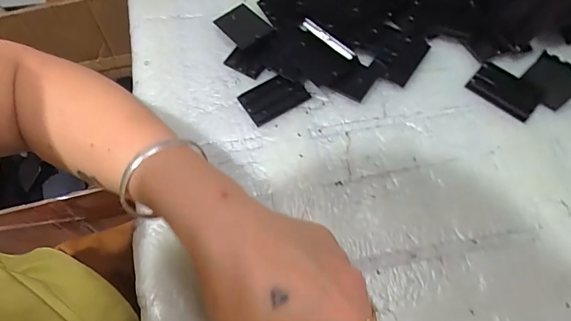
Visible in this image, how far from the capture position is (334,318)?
181 mm

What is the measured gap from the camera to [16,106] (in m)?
0.237

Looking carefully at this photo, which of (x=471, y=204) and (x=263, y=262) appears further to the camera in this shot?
(x=471, y=204)

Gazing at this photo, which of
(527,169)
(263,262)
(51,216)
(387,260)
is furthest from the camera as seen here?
(51,216)

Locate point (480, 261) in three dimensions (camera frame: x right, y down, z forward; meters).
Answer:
(0.137, 0.072, 0.288)

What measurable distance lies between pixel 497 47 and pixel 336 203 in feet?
0.682

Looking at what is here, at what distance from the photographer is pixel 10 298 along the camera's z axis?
0.203 metres

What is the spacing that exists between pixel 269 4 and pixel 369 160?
179 millimetres

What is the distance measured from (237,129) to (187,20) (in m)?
0.133

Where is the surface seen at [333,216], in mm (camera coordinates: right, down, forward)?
(35, 43, 298)

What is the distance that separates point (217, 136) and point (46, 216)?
0.522 m

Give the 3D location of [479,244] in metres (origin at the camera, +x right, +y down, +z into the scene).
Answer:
(0.138, 0.060, 0.294)

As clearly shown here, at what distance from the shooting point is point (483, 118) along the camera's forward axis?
0.338 metres

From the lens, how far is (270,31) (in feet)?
1.141

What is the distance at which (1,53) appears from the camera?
23.0 cm

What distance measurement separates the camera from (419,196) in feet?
1.005

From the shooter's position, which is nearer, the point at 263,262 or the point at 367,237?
the point at 263,262

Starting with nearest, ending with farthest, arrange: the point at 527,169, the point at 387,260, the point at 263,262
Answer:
the point at 263,262
the point at 387,260
the point at 527,169

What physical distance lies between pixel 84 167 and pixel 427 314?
0.243m

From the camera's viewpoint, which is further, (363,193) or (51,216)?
(51,216)

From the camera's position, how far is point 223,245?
0.582ft

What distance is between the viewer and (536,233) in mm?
299

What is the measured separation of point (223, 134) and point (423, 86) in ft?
0.584
